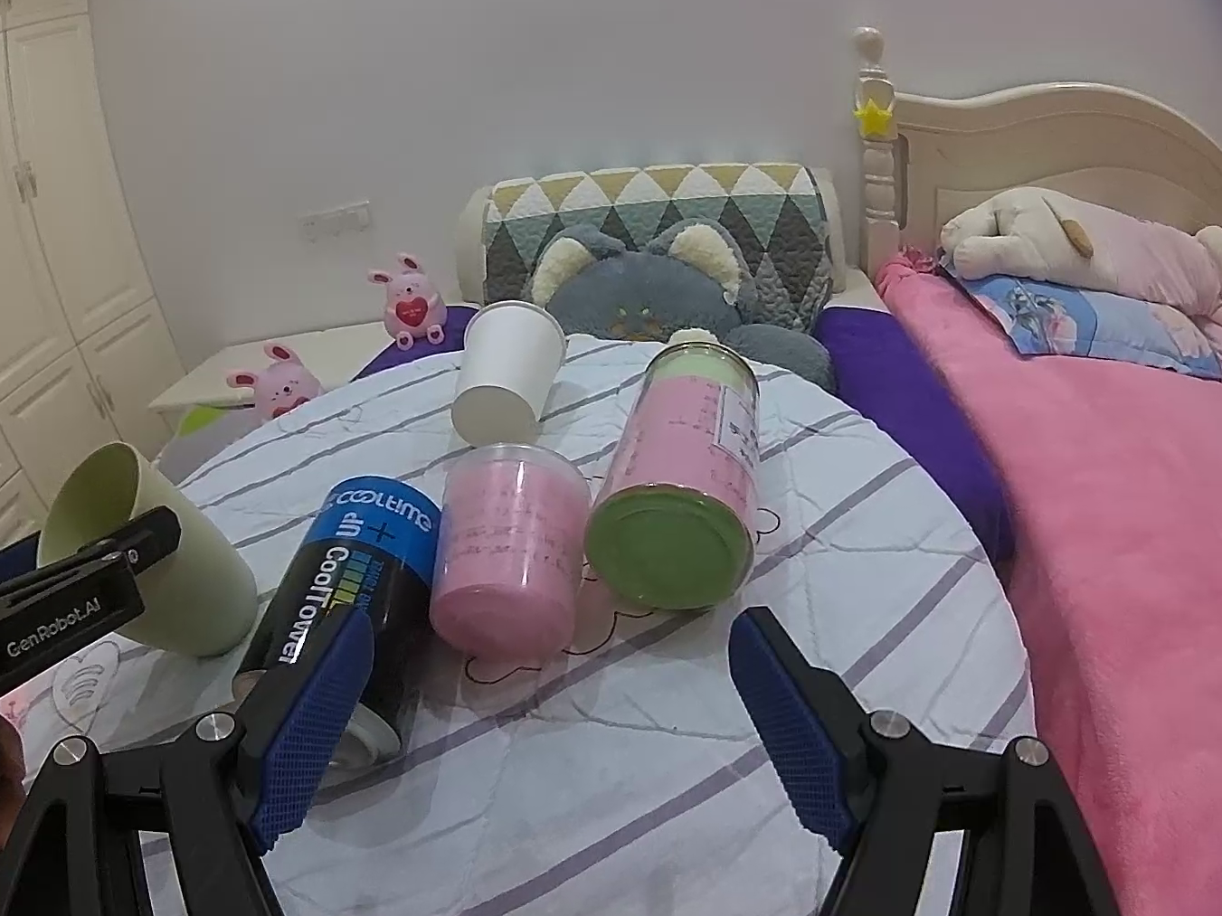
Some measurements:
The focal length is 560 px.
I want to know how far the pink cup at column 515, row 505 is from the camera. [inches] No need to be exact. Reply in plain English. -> The range from the camera to the pink cup at column 515, row 505 is 8 in.
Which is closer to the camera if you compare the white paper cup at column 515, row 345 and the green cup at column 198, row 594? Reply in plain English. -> Weighing the white paper cup at column 515, row 345 against the green cup at column 198, row 594 for camera distance, the nearer is the green cup.
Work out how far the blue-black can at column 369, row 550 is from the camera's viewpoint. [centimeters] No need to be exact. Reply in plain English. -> Along the camera's viewing axis, the blue-black can at column 369, row 550 is 21 cm out.
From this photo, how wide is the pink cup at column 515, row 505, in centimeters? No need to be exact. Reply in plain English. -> The real-world width of the pink cup at column 515, row 505 is close to 6 cm.
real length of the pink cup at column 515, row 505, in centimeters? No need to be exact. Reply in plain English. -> The actual length of the pink cup at column 515, row 505 is close to 9 cm.
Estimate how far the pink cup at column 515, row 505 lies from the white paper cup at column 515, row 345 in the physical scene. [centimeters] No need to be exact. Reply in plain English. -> The estimated distance from the pink cup at column 515, row 505 to the white paper cup at column 515, row 345 is 16 cm.
